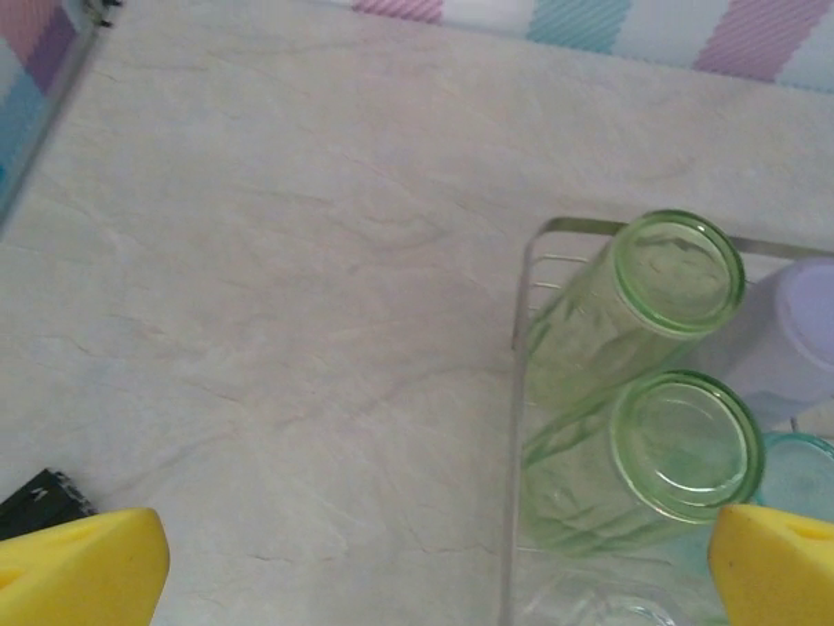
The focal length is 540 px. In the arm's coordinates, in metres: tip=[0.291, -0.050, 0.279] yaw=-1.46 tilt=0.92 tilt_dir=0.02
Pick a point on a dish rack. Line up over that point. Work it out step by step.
Dish rack: at (565, 244)
Where the gripper would land: (381, 580)
Error right in the picture ≈ 0.138 m
Error up in the picture ≈ 0.246 m
Picture right, in the arm's axes = (cos(yaw), sin(yaw)) = (cos(-1.46), sin(-1.46)) = (0.111, -0.994)
Picture up, in the arm's axes = (-sin(yaw), cos(yaw)) = (0.994, 0.111)
Move = error right · picture right + error up · picture up = 0.138 · (0.111, -0.994) + 0.246 · (0.994, 0.111) = (0.260, -0.110) m
Goal = tip + move = (0.291, -0.050) + (0.260, -0.110) = (0.551, -0.160) m
Distance to move = √(0.260² + (-0.110)²) = 0.282 m
Lined up already (within 0.02 m)? 0.282 ≥ 0.02, so no
